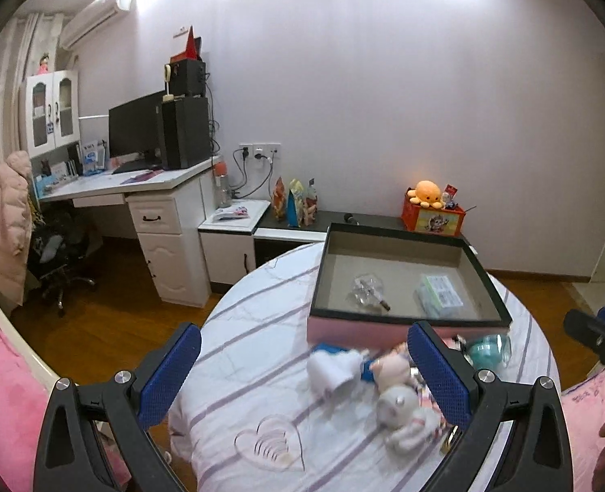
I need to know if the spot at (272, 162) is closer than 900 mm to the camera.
nope
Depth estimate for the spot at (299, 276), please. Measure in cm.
Roughly 41.2 cm.
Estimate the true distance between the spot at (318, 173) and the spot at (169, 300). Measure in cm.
It's about 112.6 cm.
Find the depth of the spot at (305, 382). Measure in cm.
Close to 24.4 cm.
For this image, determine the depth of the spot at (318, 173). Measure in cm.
Its depth is about 136.5 cm.
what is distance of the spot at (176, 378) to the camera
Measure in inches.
3.0 in from the camera.
